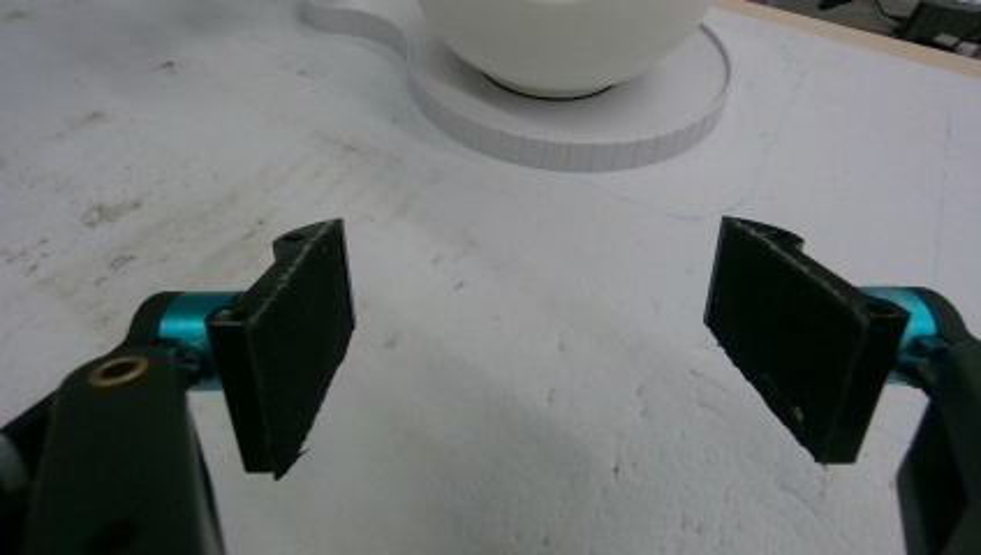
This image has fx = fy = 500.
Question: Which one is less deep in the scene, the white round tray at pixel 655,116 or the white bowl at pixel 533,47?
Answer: the white bowl

